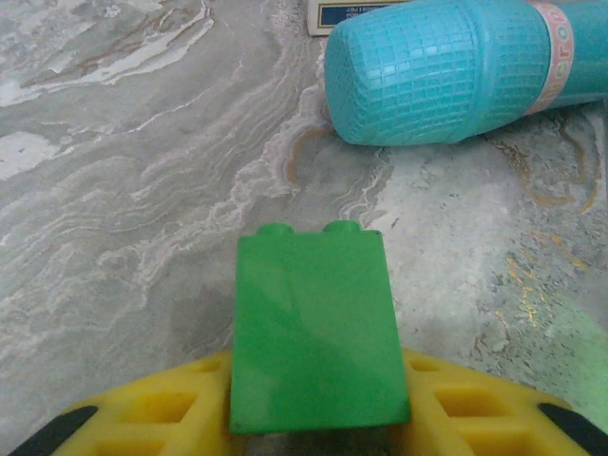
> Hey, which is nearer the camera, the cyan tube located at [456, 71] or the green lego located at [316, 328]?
the green lego
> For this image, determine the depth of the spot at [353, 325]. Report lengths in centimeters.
approx. 7.5 centimeters
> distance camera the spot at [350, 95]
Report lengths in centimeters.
approx. 10.9 centimeters
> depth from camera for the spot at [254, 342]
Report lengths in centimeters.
approx. 7.3 centimeters
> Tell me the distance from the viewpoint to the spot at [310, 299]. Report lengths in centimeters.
approx. 7.7 centimeters
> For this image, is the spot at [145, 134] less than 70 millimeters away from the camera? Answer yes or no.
no
